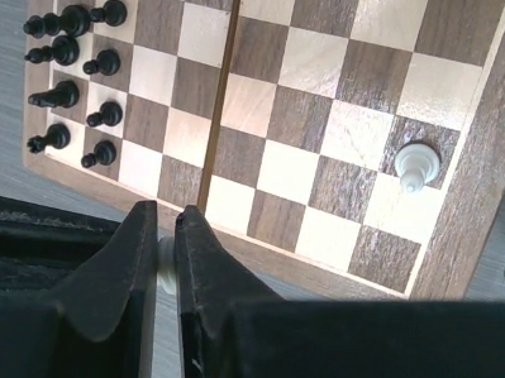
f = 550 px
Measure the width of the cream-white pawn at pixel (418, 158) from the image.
approximately 20 mm

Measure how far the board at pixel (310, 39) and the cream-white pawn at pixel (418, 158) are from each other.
approximately 77 mm

